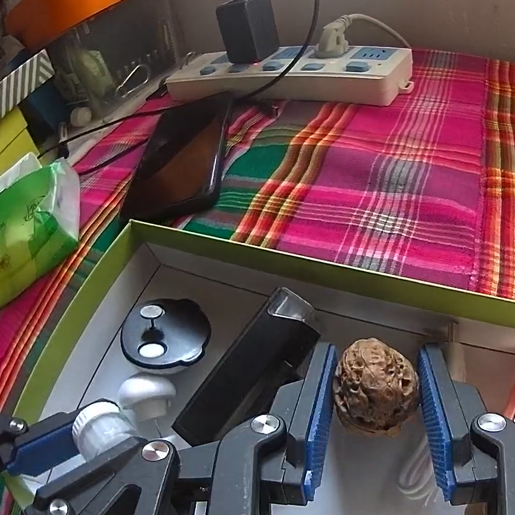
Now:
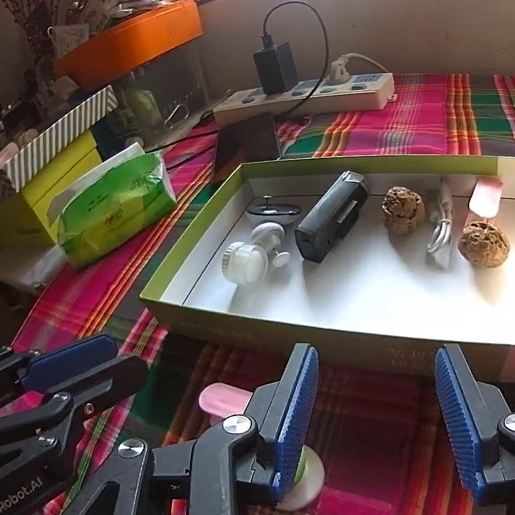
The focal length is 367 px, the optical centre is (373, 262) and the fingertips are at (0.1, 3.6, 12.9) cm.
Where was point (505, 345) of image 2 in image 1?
out of view
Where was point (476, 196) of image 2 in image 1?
out of view
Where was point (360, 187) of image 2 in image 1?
[303, 327]
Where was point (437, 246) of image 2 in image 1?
[419, 488]
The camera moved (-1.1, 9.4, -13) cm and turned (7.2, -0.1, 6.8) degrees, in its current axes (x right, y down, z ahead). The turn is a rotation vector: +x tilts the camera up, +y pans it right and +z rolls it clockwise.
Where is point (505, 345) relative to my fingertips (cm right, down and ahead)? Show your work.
Match in image 1: out of view, so can't triangulate
Estimated depth ≈ 13.7 cm
Right of the camera ≈ 5.3 cm
Down from the camera ≈ 3.3 cm
From the fingertips = (right, down, depth) − fingertips = (5.3, 3.3, 13.7) − (0.1, 3.6, 12.9) = (5.2, -0.3, 0.8) cm
Between the fingers? no
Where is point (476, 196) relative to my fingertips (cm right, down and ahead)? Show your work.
Match in image 1: out of view, so can't triangulate
Estimated depth ≈ 22.4 cm
Right of the camera ≈ 6.6 cm
Down from the camera ≈ -4.2 cm
From the fingertips = (right, down, depth) − fingertips = (6.6, -4.2, 22.4) − (0.1, 3.6, 12.9) = (6.5, -7.8, 9.5) cm
Between the fingers? no
